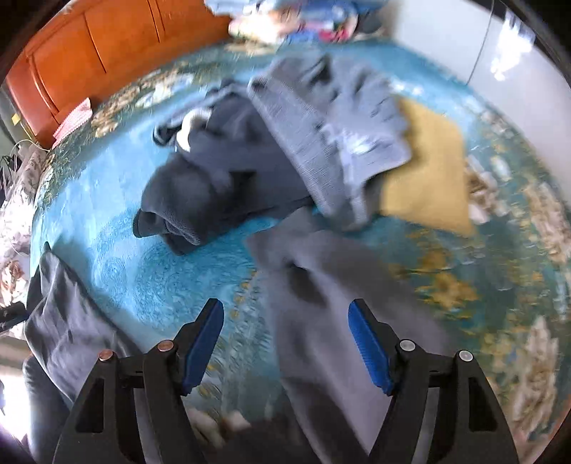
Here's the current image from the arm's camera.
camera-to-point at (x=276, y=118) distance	20.7 centimeters
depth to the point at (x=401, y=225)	25.6 centimeters
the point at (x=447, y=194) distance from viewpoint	24.6 centimeters
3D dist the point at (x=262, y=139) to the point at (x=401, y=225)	20.0 centimeters
